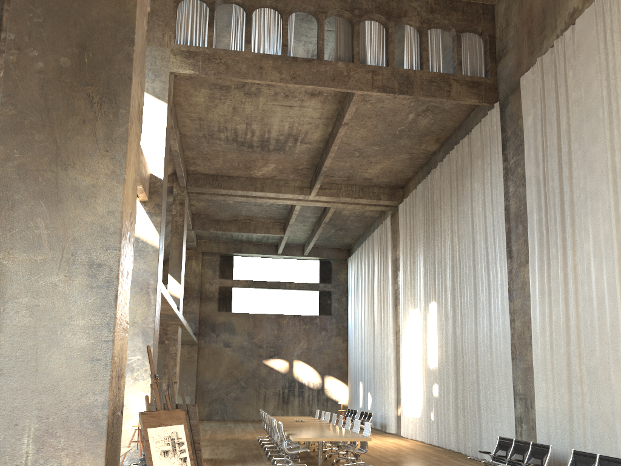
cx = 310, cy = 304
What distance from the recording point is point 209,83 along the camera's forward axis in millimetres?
13565

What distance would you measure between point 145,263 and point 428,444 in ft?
34.9

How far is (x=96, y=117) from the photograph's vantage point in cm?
473

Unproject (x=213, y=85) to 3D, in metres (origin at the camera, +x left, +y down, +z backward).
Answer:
(2.48, -5.62, -13.64)

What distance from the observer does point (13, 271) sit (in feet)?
14.5

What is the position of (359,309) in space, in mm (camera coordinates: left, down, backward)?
(-2383, 197, -26015)

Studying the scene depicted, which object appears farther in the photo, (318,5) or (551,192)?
(318,5)

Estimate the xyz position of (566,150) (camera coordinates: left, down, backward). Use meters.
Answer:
(-4.87, -2.94, -10.16)

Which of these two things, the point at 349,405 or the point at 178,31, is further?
the point at 349,405

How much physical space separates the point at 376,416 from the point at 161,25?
53.4 feet

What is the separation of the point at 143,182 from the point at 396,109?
7550mm

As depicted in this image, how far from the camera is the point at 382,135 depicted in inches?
638

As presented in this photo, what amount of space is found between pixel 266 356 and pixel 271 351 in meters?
0.41

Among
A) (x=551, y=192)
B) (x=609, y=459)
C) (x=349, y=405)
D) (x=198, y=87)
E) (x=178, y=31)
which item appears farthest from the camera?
(x=349, y=405)

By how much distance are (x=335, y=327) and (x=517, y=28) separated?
18.5 metres

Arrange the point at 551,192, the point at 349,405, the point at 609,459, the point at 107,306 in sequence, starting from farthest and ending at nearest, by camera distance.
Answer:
the point at 349,405 > the point at 551,192 > the point at 609,459 > the point at 107,306

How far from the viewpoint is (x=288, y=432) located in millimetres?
11698

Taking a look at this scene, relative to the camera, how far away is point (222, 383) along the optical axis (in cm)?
2764

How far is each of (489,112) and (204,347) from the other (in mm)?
18919

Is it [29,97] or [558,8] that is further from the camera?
[558,8]

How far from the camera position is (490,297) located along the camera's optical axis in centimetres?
1303

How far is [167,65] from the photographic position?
39.7 feet

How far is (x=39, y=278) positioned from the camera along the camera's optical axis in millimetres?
4457
